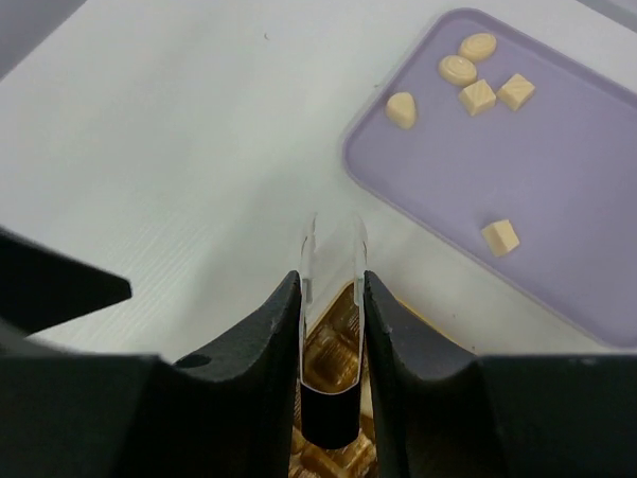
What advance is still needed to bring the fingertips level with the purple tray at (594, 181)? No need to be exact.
19 cm
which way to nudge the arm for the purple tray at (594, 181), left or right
right
